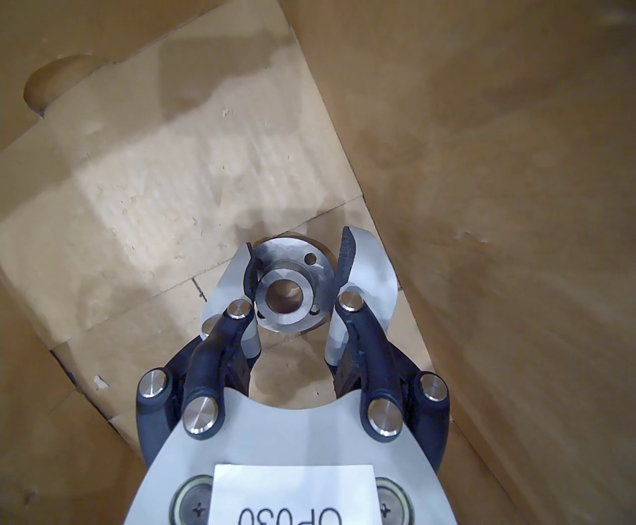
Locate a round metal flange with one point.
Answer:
[284,295]

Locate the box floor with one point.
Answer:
[148,208]

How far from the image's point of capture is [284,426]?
0.183ft
